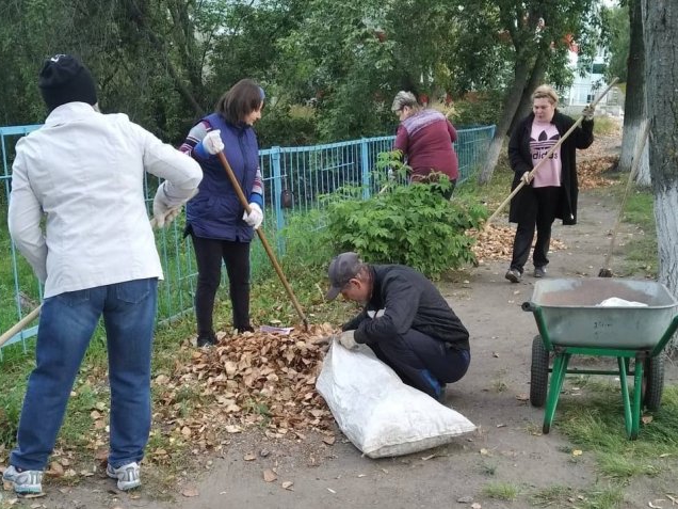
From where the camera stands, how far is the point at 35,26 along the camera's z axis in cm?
1262

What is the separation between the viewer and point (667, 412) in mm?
3962

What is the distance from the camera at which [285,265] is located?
7.13 m

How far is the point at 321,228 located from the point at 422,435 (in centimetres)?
379

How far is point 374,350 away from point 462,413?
0.63 metres

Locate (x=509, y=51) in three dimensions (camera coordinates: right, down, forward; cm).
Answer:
(358, -426, 1596)

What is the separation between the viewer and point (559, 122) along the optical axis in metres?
6.67

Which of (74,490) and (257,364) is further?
(257,364)

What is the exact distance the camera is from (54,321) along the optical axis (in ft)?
10.00

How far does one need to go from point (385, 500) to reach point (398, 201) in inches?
151

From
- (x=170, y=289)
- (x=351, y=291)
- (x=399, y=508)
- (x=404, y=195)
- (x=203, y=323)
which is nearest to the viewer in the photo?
(x=399, y=508)

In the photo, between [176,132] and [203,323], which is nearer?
[203,323]

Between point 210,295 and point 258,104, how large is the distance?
48.7 inches

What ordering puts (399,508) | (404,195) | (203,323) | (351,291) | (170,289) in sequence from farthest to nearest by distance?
(404,195)
(170,289)
(203,323)
(351,291)
(399,508)

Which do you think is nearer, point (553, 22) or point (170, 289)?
point (170, 289)

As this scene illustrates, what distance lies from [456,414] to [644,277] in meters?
3.98

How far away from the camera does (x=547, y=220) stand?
688 cm

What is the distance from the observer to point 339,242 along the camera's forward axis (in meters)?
6.74

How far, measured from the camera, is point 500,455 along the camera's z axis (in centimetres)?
373

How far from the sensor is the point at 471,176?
15860 millimetres

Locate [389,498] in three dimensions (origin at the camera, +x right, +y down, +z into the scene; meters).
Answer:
(0.22, 1.08, 3.36)

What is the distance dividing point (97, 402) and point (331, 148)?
485cm

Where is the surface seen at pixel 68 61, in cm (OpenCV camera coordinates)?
(-109, -78, 305)
